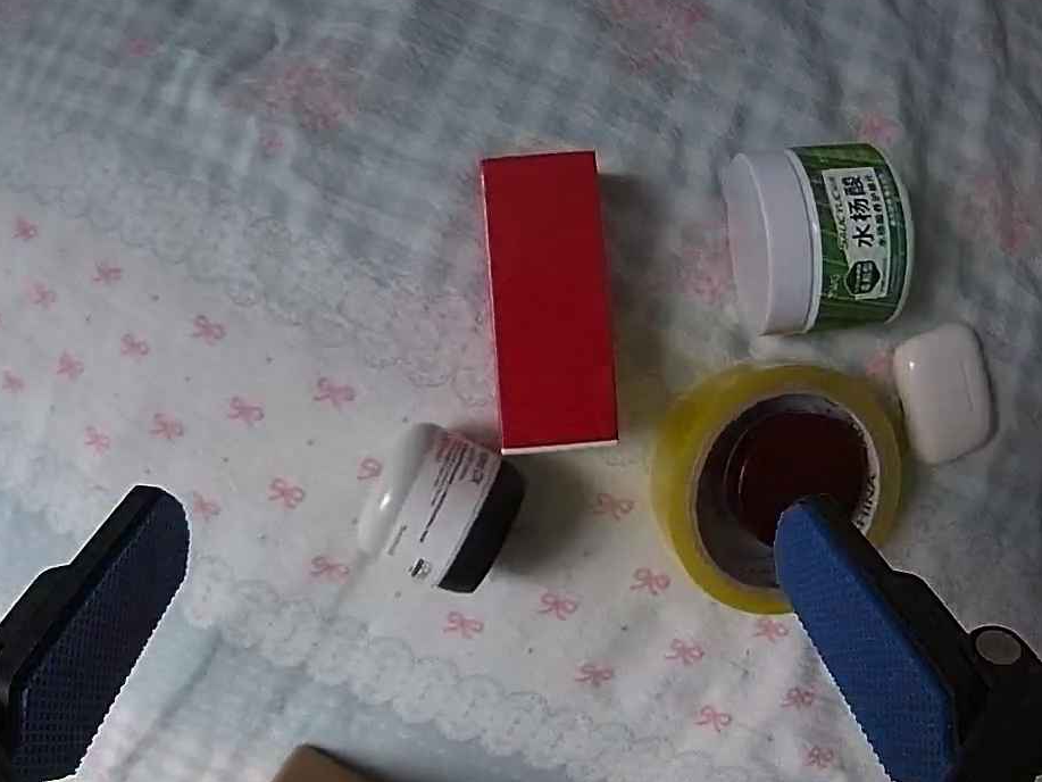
distance from camera to the white lid at pixel (765, 189) (cm): 21.8
the red box span across (cm): 4.1
the red box z-depth (cm): 24.0
the red box longest dimension (cm): 10.2
